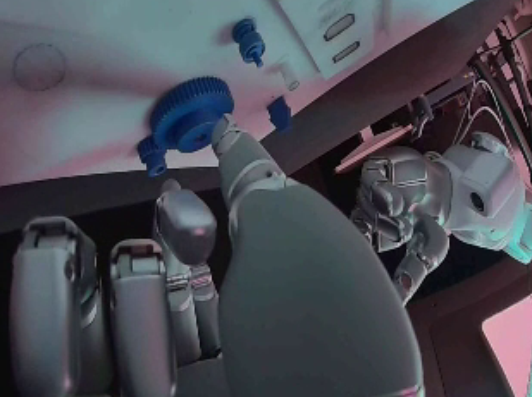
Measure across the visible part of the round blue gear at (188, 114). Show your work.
True size ≈ 5.4 cm
Edges: (165, 149), (215, 77)
Size in the image = sqrt((215 - 165)^2 + (149 - 77)^2) = 88 px
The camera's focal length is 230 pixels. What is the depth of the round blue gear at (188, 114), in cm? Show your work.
Distance = focal length * true size / size in the image = 230 * 5.4 / 88 = 14.1 cm
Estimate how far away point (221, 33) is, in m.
0.11
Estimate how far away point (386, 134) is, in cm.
130.3
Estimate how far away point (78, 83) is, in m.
0.09
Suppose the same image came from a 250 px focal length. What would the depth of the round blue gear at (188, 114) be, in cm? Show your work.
Distance = focal length * true size / size in the image = 250 * 5.4 / 88 = 15.3 cm
